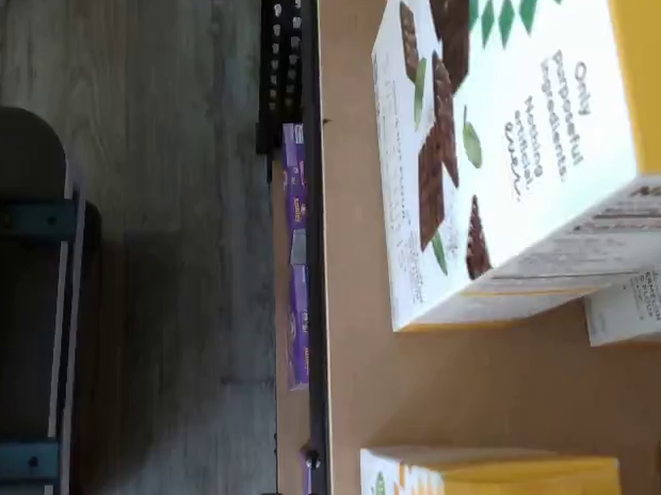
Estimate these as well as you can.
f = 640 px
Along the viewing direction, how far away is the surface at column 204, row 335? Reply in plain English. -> Looking through the camera, the surface at column 204, row 335 is about 99.6 centimetres away.
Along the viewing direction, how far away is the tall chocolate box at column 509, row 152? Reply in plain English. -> Looking through the camera, the tall chocolate box at column 509, row 152 is about 15.4 centimetres away.
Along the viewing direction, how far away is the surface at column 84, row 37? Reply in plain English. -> Looking through the camera, the surface at column 84, row 37 is about 111.1 centimetres away.
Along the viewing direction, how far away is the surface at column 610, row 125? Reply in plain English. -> Looking through the camera, the surface at column 610, row 125 is about 11.2 centimetres away.
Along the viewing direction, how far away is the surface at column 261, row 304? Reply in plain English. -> Looking through the camera, the surface at column 261, row 304 is about 102.0 centimetres away.
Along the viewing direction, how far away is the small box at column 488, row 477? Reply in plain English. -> Looking through the camera, the small box at column 488, row 477 is about 15.1 centimetres away.
